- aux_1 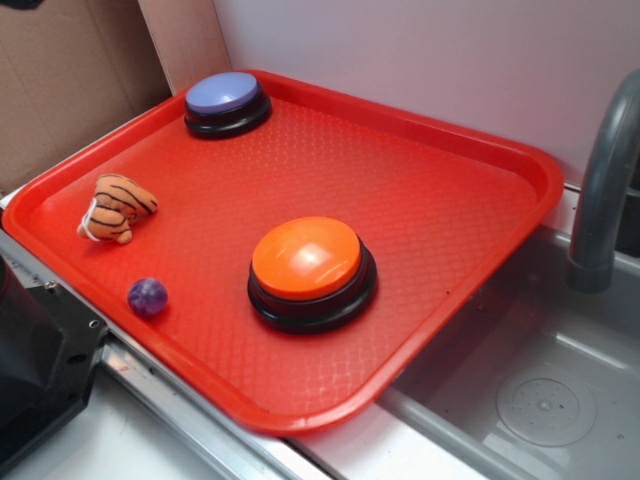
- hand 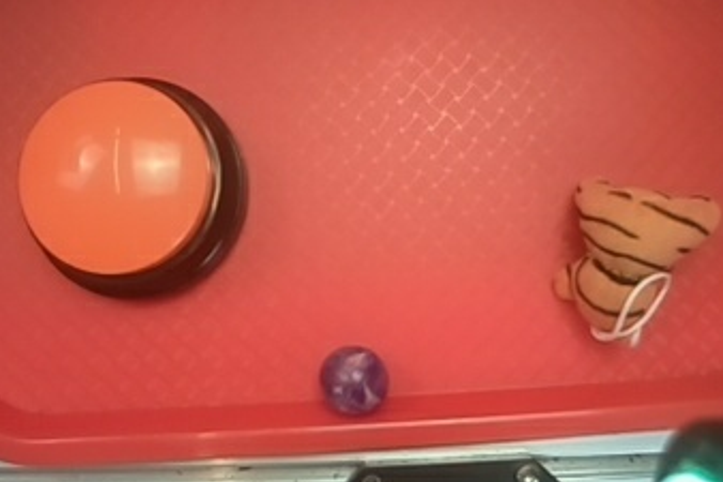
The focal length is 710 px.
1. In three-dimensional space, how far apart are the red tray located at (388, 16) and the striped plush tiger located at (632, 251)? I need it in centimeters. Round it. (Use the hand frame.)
13 cm.
